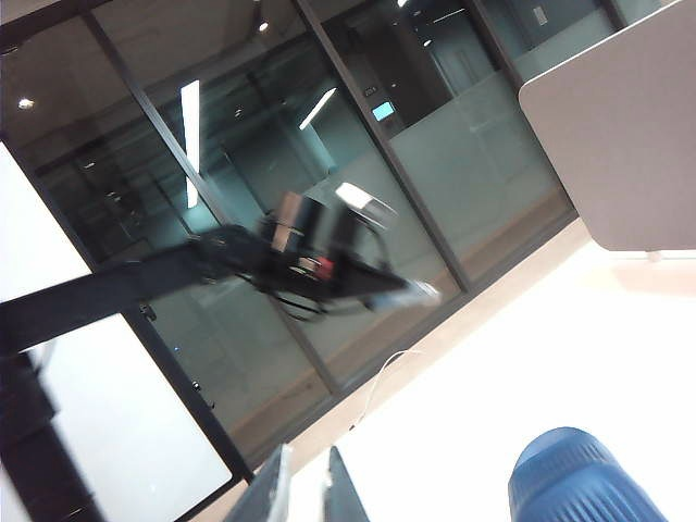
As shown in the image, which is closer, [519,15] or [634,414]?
[634,414]

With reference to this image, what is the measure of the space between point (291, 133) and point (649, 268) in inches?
97.95

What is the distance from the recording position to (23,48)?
2527 mm

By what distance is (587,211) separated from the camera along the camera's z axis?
0.854m

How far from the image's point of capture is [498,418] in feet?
2.183

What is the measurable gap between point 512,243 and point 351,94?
57.15 inches

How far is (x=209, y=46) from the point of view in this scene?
112.87 inches

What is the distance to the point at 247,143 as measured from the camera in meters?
2.933

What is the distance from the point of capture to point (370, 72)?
313.7 centimetres

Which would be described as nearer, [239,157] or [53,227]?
[53,227]

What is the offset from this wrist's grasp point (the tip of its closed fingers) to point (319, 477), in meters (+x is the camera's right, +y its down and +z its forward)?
(-0.047, 0.309, 0.690)

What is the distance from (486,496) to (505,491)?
2.2 cm

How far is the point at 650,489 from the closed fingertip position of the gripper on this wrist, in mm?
474

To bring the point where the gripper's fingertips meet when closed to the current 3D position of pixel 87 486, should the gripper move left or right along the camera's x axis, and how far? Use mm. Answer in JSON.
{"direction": "left", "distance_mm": 256}

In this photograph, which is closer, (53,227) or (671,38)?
(671,38)

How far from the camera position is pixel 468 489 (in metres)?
0.574

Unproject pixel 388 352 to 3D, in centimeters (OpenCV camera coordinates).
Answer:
(20.9, 56.7, 299.6)

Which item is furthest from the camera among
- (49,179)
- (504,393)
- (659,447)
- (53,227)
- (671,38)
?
(49,179)

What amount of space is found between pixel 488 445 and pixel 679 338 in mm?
267

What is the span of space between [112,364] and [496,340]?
29.37 inches

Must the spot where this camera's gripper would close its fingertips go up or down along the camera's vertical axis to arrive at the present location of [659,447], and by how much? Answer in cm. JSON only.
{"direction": "down", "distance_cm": 14.5}

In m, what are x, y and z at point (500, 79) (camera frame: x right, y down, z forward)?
(0.989, -1.212, 3.353)

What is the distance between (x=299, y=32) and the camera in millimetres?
3012

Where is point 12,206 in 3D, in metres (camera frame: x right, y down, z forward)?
(-0.692, -0.108, 1.005)

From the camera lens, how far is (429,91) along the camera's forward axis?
10.613 ft

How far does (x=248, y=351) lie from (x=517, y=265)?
1784 mm

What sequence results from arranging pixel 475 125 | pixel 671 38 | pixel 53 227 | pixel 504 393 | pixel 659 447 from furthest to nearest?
pixel 475 125
pixel 53 227
pixel 504 393
pixel 671 38
pixel 659 447
